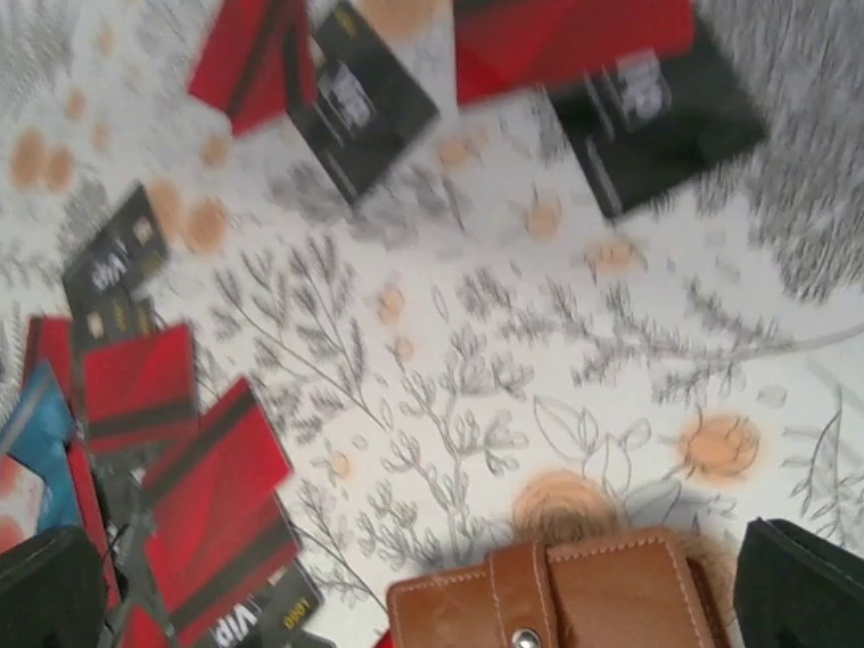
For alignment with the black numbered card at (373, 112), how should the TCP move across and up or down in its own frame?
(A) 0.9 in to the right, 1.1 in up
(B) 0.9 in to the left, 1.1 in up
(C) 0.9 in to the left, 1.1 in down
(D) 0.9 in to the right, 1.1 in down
(B)
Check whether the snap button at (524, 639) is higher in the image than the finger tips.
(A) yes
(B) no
(B)
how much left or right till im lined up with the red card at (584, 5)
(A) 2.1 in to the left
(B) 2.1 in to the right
(B)
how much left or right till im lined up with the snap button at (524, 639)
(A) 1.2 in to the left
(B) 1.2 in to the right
(B)
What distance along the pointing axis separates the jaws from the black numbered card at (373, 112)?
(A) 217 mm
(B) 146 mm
(A)
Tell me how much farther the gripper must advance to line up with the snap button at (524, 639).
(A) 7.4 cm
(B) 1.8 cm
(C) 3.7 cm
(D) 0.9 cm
(A)
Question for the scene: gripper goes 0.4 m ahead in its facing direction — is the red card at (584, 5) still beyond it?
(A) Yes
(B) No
(B)
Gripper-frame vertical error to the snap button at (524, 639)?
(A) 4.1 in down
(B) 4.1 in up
(A)
